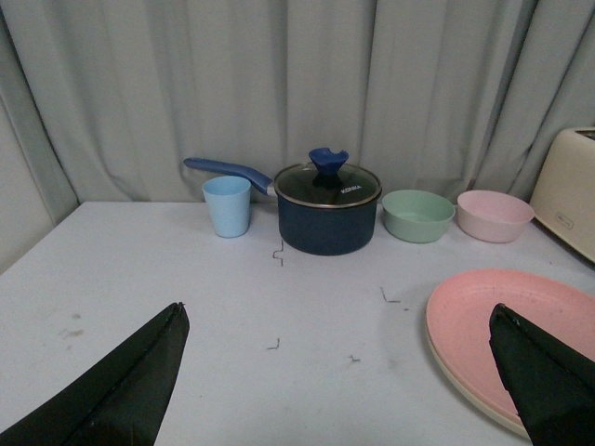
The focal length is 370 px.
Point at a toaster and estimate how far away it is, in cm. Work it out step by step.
Position in the image: (562, 199)
Edges: (562, 131), (562, 239)
Apparent size = 239 − 131 = 108 px
Real size ≈ 17.5 cm
Depth = focal length × real size / apparent size = 370 × 17.5 / 108 = 60.0 cm
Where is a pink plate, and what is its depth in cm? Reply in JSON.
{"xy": [461, 304], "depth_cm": 45.1}
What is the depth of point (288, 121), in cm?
60.7
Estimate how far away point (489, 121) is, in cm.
61.7
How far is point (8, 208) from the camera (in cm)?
55.5
